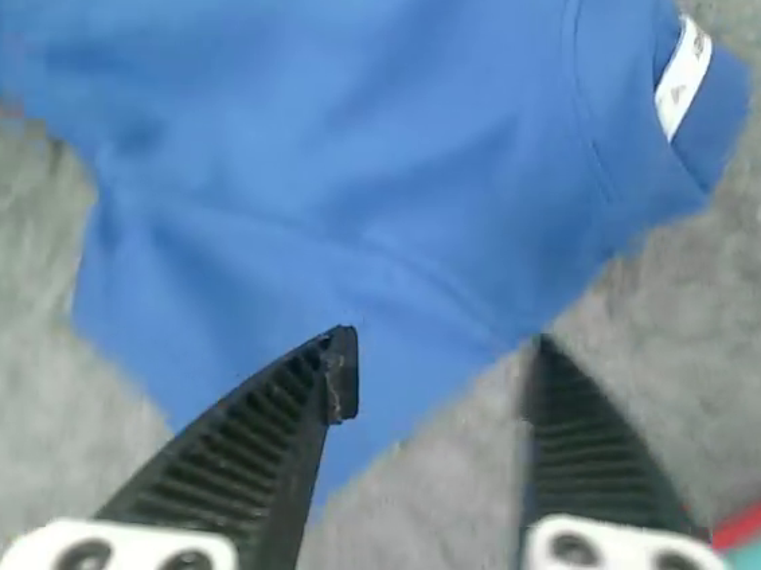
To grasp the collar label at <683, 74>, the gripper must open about 14 mm.
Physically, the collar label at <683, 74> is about 36 mm in length.
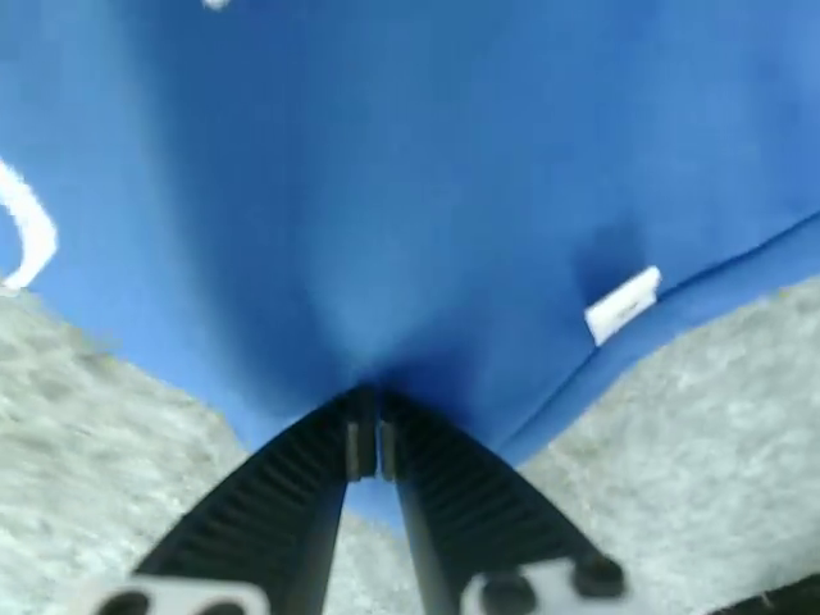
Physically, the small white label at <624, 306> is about 19 mm in length.
